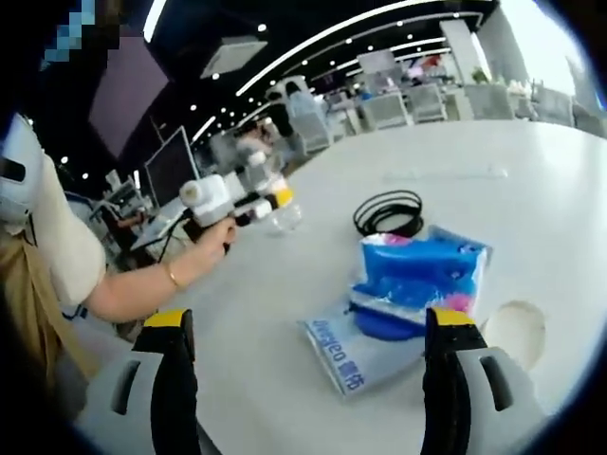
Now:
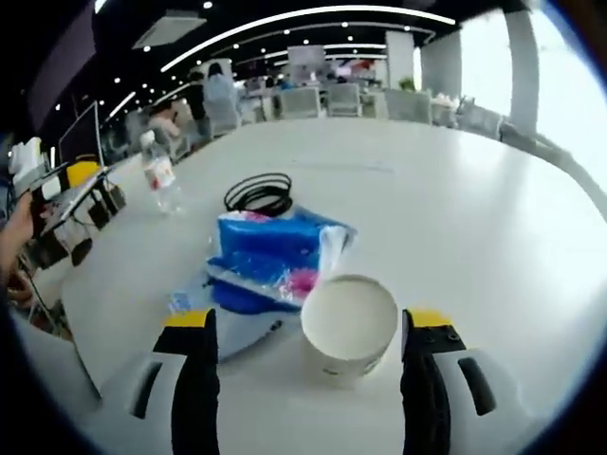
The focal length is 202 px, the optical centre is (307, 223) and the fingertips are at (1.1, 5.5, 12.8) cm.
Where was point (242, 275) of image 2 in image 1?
[393, 302]
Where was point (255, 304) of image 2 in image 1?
[403, 331]
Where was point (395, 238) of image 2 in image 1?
[522, 253]
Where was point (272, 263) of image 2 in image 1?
[425, 290]
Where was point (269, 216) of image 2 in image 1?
[407, 237]
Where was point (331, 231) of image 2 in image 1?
[483, 254]
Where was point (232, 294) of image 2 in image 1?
[377, 321]
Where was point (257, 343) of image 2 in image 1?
[407, 370]
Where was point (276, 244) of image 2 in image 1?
[427, 268]
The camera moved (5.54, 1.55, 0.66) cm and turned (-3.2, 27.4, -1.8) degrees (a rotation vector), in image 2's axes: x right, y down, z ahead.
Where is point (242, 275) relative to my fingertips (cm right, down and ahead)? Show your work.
Match in image 1: (393, 302)
Lens distortion: too large to triangulate
Estimated depth ≈ 18.8 cm
Right of the camera ≈ -6.4 cm
Down from the camera ≈ 5.1 cm
Offset = (right, down, depth) − fingertips = (-6.4, 5.1, 18.8) − (1.1, 5.5, 12.8) = (-7.5, -0.4, 6.0) cm
Is that point where the fingertips would close? no
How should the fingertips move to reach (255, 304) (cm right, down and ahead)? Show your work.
Match in image 1: (403, 331)
Lens distortion: too large to triangulate
Estimated depth ≈ 17.5 cm
Right of the camera ≈ -4.9 cm
Down from the camera ≈ 7.6 cm
Offset = (right, down, depth) − fingertips = (-4.9, 7.6, 17.5) − (1.1, 5.5, 12.8) = (-6.0, 2.1, 4.7) cm
Is that point where the fingertips would close? no
